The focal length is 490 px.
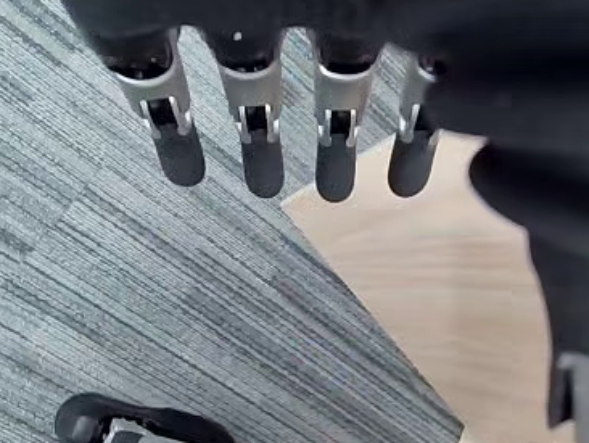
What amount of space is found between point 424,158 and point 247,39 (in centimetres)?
5.7

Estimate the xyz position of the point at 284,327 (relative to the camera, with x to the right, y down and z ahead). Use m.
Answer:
(-0.012, 0.130, 0.584)

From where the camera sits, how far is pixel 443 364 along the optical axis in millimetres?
521

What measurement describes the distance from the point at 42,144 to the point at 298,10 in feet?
1.737

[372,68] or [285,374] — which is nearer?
[372,68]

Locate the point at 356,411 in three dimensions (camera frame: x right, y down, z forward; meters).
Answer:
(0.080, 0.244, 0.601)

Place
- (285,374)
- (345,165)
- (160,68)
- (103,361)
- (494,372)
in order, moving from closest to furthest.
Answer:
(160,68) → (345,165) → (494,372) → (103,361) → (285,374)

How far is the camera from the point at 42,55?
21.32 inches

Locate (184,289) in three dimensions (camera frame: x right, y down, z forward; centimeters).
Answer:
(-12.3, 7.7, 55.1)

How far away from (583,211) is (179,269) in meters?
0.534

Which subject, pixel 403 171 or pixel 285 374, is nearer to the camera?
pixel 403 171

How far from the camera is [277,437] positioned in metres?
0.561

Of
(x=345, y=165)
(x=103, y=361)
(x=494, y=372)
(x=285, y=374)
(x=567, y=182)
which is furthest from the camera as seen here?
(x=285, y=374)

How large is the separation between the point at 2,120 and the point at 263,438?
1.435 ft

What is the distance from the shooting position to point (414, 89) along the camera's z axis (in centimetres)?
11.3

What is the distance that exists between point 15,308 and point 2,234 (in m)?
0.074

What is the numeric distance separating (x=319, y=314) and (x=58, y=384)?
0.296m

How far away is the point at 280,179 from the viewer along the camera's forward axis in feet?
0.578

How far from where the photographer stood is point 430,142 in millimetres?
134

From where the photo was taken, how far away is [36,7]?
548mm

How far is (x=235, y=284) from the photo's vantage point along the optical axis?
1.877 ft

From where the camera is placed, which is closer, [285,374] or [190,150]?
[190,150]

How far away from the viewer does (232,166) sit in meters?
0.593
